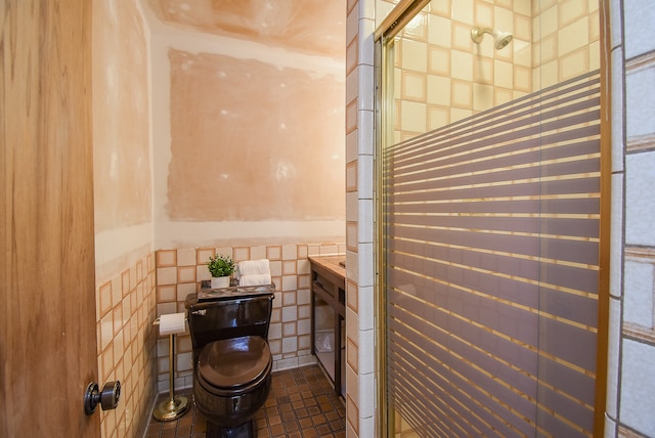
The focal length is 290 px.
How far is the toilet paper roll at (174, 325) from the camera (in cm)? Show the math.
Edges: (158, 323), (186, 324)
True size ≈ 17.2 cm
Apparent size = √((186 − 158)² + (324 − 323)²) = 28 px
Depth = focal length × true size ÷ apparent size = 290 × 17.2 ÷ 28 = 178.1 cm
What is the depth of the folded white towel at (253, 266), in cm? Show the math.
Edges: (237, 268), (269, 266)
True size ≈ 23.6 cm
Apparent size = √((269 − 237)² + (268 − 266)²) = 32 px
Depth = focal length × true size ÷ apparent size = 290 × 23.6 ÷ 32 = 213.9 cm
